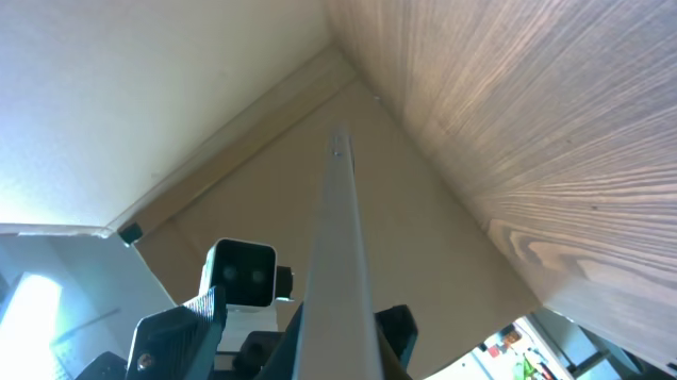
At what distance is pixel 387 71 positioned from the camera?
63.1cm

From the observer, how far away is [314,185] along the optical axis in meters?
0.85

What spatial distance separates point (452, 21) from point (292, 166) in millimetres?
590

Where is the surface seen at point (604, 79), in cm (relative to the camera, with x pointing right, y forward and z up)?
(17.3, 22.5, 7.2)

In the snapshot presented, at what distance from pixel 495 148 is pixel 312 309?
0.44 m

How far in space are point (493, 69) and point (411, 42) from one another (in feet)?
0.50

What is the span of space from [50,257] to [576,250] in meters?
3.05

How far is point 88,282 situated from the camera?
2360mm

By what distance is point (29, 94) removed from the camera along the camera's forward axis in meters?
0.46

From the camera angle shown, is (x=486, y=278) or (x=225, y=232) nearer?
(x=486, y=278)

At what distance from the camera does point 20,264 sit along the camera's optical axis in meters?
2.36

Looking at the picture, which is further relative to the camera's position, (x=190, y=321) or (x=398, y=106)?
(x=398, y=106)

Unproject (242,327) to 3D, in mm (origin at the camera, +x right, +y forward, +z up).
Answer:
(-58, 206, -82)

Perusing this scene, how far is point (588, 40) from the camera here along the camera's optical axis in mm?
216

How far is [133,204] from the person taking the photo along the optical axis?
3.021 ft

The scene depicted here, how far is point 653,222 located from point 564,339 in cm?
207.5

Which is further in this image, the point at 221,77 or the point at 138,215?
the point at 138,215

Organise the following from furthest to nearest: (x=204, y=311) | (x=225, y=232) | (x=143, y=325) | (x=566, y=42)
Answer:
(x=225, y=232), (x=566, y=42), (x=143, y=325), (x=204, y=311)

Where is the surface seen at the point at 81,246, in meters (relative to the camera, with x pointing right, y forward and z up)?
(-1.808, 2.385, -0.397)

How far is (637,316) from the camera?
41.1cm

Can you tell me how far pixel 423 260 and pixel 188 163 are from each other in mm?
643

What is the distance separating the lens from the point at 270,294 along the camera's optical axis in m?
0.22

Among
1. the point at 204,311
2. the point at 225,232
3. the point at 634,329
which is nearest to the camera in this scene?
the point at 204,311
